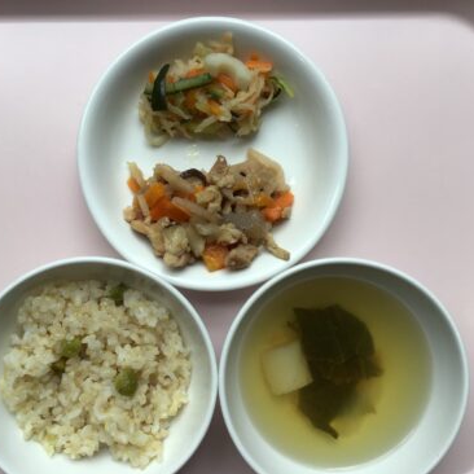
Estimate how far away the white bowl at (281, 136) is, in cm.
30.4
